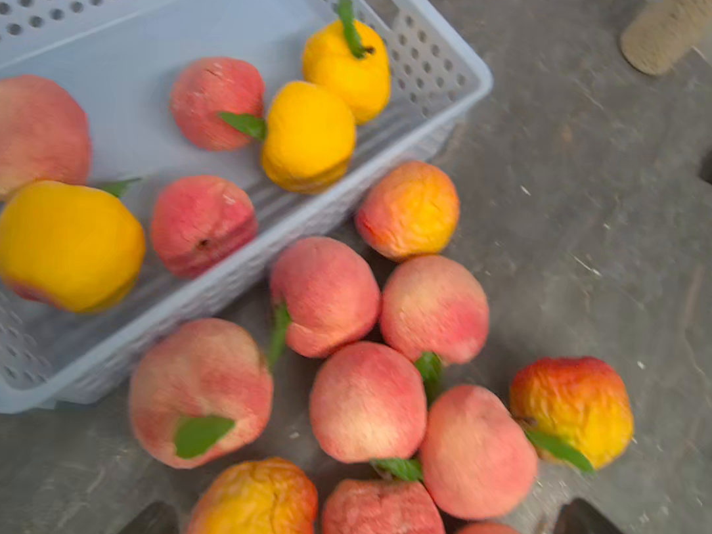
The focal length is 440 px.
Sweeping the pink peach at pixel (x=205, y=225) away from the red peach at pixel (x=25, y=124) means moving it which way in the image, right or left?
right
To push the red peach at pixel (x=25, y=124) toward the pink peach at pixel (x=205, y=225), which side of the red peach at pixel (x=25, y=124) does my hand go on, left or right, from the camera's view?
left
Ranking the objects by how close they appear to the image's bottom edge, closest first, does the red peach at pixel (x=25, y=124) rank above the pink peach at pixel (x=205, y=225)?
no
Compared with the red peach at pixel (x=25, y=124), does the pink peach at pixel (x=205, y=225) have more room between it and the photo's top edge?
yes
